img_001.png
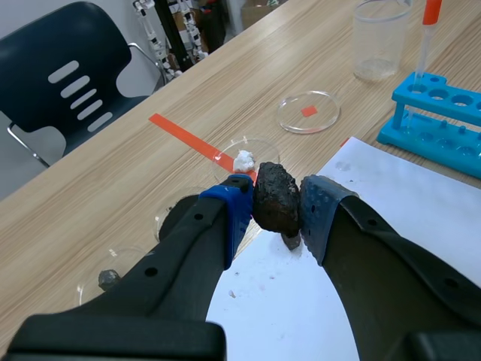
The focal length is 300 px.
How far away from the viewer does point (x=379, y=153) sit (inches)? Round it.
14 inches.
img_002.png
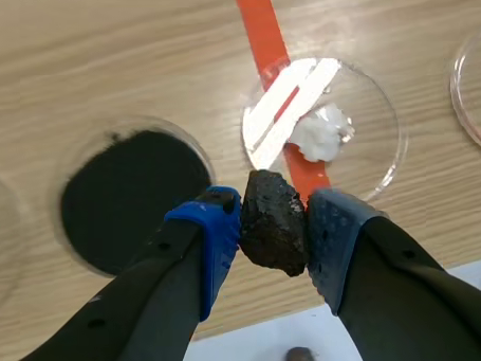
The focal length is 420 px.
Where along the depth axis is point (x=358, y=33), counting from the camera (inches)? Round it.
10 inches.
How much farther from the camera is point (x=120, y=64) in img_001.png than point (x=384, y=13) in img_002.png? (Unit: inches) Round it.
32 inches.
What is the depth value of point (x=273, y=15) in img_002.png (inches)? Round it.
10 inches.
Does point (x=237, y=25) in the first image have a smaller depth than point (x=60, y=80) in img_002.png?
No.
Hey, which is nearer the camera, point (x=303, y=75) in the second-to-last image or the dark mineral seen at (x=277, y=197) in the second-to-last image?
The dark mineral seen at (x=277, y=197) in the second-to-last image.
